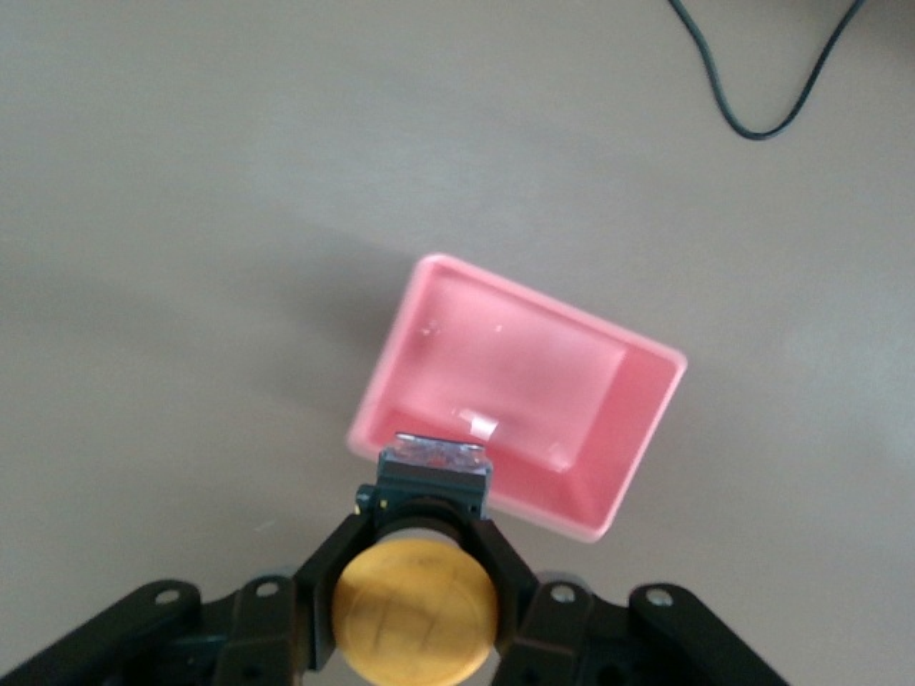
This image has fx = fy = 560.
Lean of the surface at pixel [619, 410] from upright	4°
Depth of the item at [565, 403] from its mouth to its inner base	3 inches
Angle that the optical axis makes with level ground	81°
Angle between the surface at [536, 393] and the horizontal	0°
